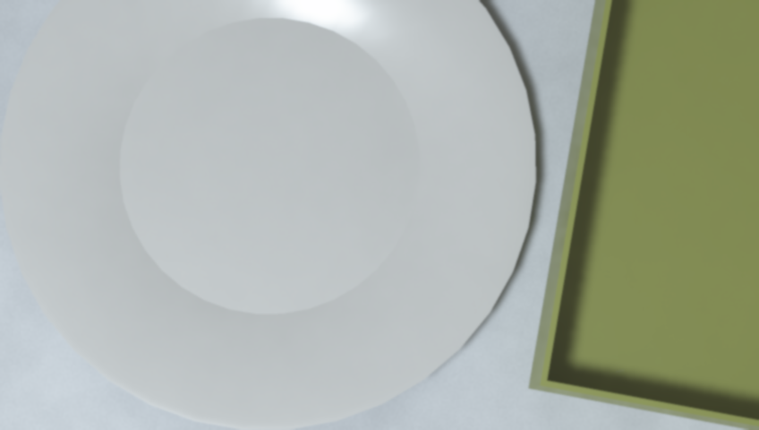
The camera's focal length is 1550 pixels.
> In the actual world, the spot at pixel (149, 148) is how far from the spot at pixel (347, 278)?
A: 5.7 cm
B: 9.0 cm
B
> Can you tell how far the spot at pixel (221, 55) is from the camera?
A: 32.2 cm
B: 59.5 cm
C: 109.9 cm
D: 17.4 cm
B
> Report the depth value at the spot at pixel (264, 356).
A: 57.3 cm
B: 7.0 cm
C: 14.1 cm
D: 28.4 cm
A
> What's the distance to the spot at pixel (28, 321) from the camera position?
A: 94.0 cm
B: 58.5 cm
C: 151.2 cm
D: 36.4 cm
B
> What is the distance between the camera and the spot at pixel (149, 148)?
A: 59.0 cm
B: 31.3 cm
A
